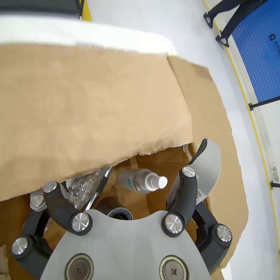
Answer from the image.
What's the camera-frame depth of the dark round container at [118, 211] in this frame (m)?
Its depth is about 0.195 metres.
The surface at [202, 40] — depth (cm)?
The camera is 175.8 centimetres from the surface at [202, 40].
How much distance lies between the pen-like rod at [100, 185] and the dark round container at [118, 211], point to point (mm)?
Roughly 63 millimetres in a straight line.
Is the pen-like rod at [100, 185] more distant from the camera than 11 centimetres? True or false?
True.
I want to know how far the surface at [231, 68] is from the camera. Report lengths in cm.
The depth is 200.5 centimetres.
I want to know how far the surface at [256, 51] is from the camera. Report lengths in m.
It's 1.867 metres away.
